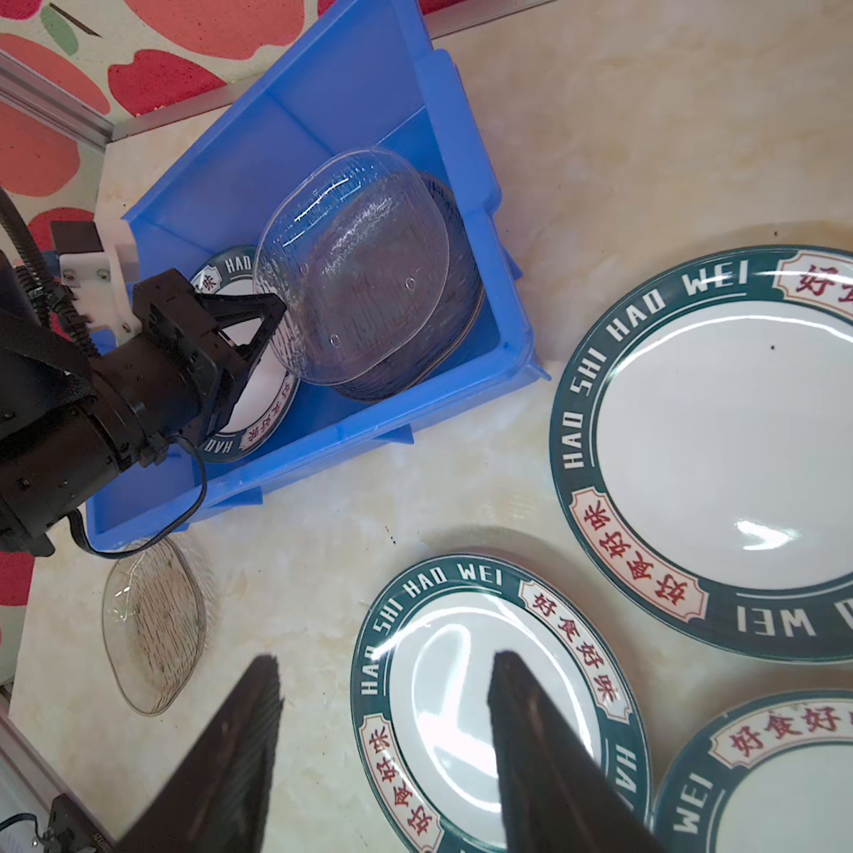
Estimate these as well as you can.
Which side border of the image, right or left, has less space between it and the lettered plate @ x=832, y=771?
right
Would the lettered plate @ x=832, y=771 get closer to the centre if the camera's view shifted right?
yes
